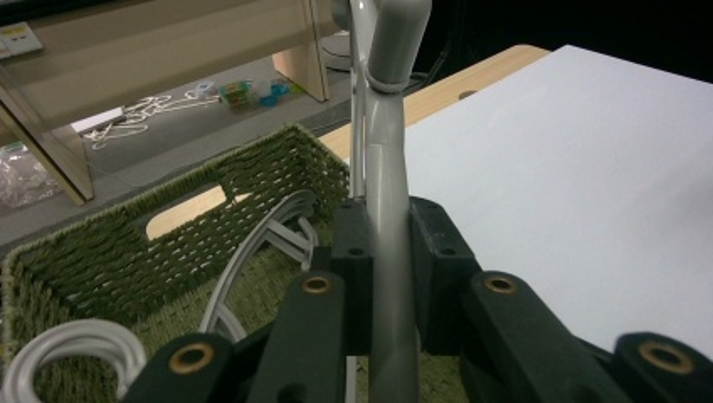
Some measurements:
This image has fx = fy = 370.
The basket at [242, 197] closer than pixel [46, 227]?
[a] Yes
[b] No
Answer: a
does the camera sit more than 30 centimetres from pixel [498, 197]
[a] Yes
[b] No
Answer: a
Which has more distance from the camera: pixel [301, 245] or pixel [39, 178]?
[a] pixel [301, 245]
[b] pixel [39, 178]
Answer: b
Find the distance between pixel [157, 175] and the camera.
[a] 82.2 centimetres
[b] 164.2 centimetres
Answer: b
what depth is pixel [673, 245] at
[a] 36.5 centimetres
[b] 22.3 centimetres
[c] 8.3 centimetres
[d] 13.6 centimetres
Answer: a
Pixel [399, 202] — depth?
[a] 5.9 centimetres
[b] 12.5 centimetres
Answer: b
